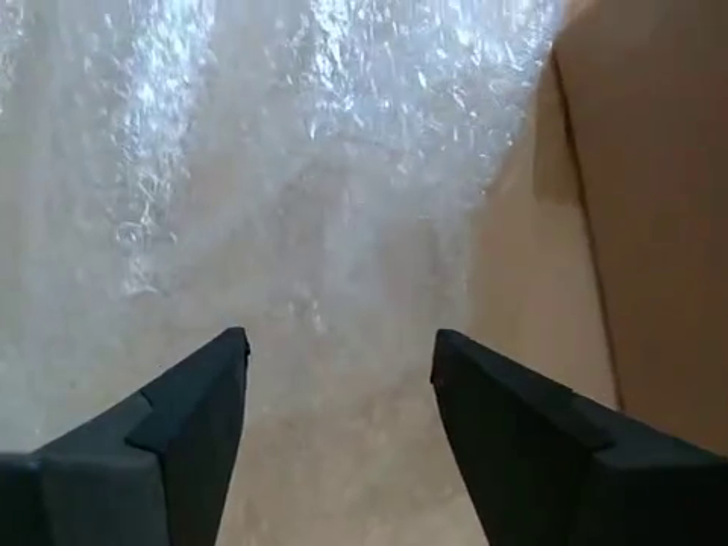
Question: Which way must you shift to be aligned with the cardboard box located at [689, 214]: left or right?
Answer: Going by the photo, right.

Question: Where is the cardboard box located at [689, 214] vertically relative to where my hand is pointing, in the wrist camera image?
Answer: Approximately 0.7 in up.

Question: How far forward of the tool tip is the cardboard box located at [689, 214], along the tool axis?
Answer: 2.3 in from the fingertips.

